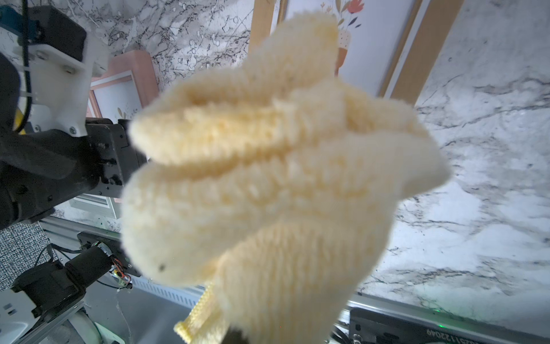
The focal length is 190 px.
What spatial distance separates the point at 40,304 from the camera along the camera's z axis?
31.6 centimetres

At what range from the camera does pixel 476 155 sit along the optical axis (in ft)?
0.520

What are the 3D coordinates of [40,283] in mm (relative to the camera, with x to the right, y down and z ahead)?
(-399, 188, 335)

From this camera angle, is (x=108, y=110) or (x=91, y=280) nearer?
(x=108, y=110)

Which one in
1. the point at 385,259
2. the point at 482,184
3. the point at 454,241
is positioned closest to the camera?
the point at 482,184

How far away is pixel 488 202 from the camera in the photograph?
0.165 meters

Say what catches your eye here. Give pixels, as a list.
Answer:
- bunched pale-yellow cloth (283, 167)

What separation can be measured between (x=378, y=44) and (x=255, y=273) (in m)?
0.178

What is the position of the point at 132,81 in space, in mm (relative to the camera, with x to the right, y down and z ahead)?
(-177, -104, 249)

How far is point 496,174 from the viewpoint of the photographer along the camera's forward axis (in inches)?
6.20

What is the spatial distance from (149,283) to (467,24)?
0.576m

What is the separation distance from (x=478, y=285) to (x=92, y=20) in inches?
21.07

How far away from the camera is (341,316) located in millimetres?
250

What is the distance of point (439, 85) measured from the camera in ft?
0.505

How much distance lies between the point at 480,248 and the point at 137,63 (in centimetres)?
41.0

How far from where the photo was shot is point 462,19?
0.456 feet

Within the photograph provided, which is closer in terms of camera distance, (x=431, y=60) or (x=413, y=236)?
(x=431, y=60)

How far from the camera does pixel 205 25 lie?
0.208m
